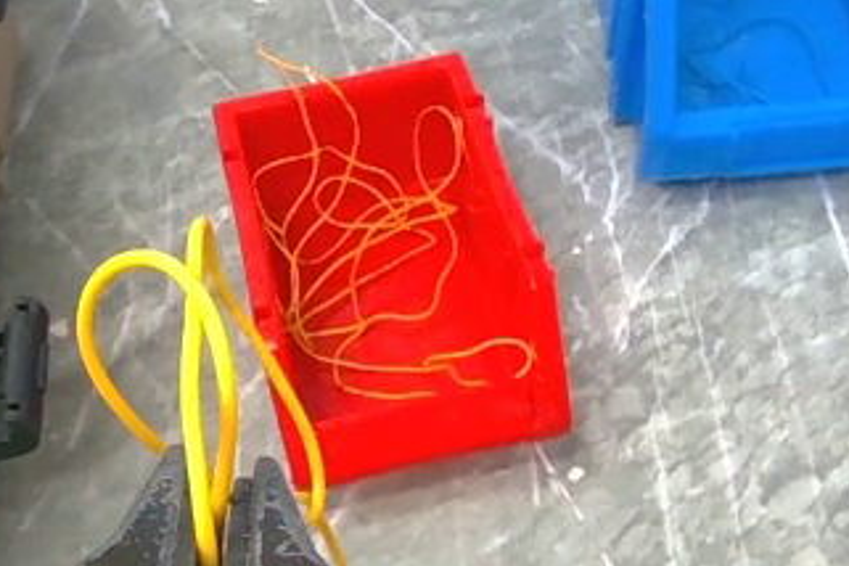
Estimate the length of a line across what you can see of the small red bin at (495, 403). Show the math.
True size ≈ 18.4 cm
Edge pixels: (353, 75), (439, 459)
Size in pixels = √((439 − 353)² + (459 − 75)²) = 394 px
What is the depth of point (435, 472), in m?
0.51
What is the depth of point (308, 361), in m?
0.54
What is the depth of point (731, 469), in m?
0.49
